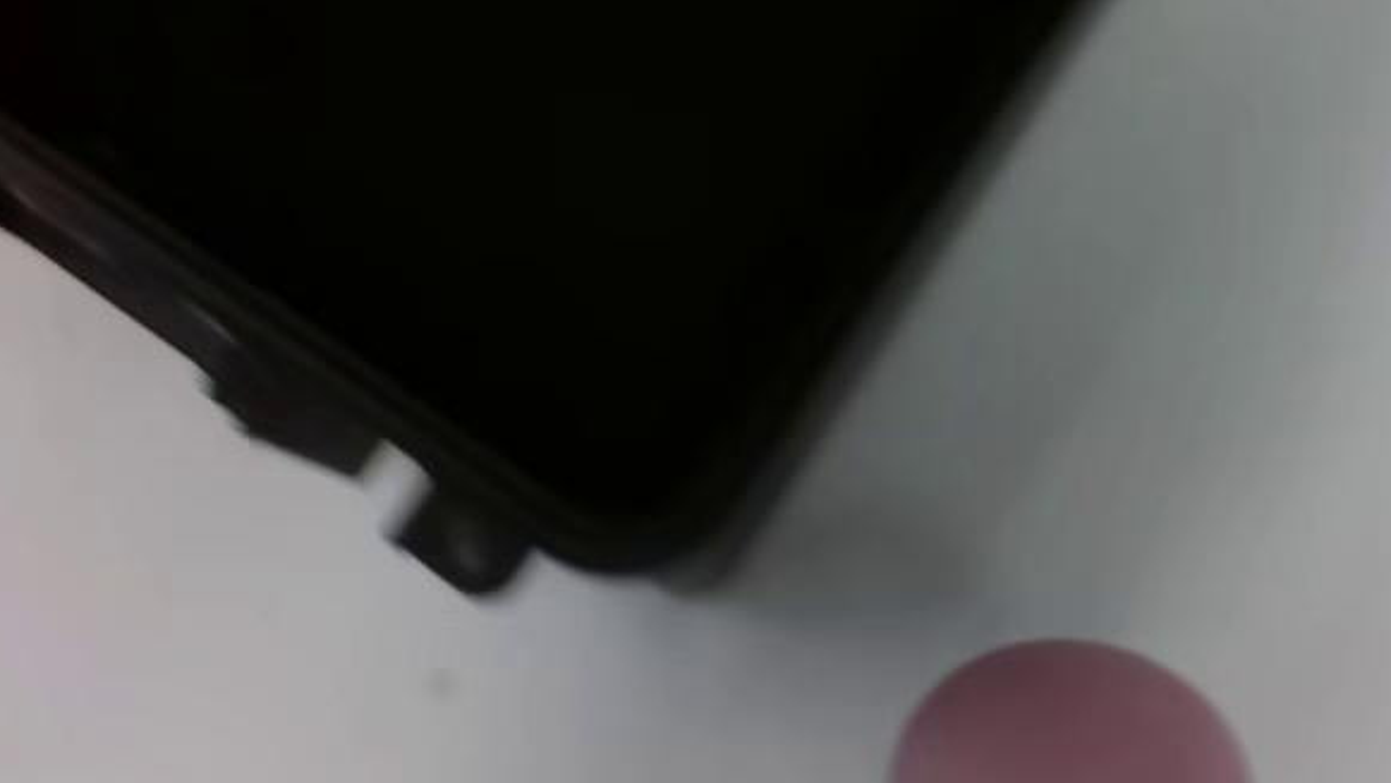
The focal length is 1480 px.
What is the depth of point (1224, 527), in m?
0.293
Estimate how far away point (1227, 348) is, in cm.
30.1
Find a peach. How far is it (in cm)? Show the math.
Location: (1066, 748)
Endpoints: (903, 730), (1229, 730)
Size in pixels = 1229 − 903 = 326 px
Physical size ≈ 6.1 cm
Depth = focal length × physical size ÷ size in pixels = 1480 × 6.1 ÷ 326 = 27.7 cm
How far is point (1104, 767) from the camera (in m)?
0.280
